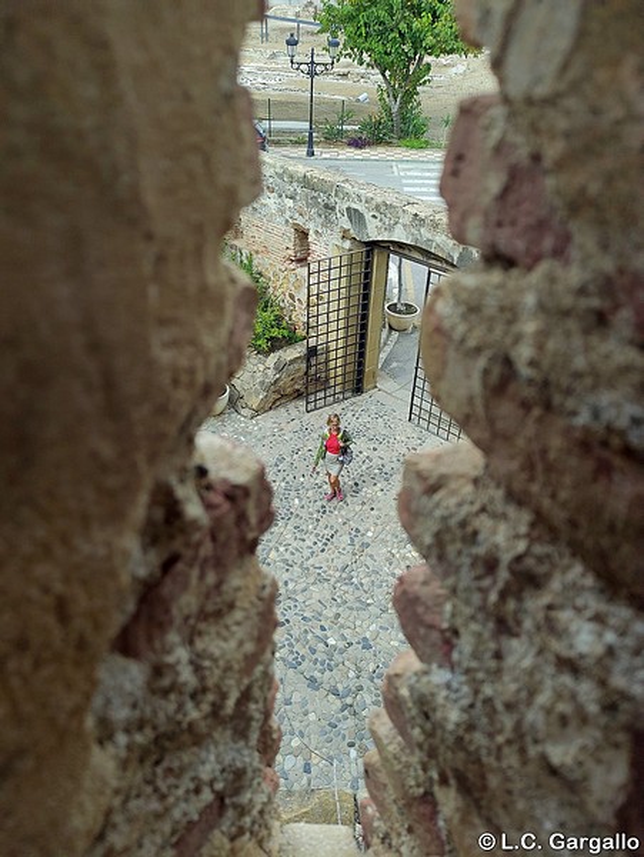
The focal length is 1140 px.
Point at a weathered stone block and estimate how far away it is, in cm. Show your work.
Position in the image: (499, 189)
Edge pixels: (461, 103), (533, 266)
Apparent span = sqrt((533 - 461)^2 + (266 - 103)^2) = 178 px
Actual span: about 22.0 cm
Depth = focal length * actual span / apparent span = 1140 * 22.0 / 178 = 140.9 cm
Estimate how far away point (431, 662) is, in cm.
152.5
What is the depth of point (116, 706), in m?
1.44
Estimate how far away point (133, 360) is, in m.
1.34
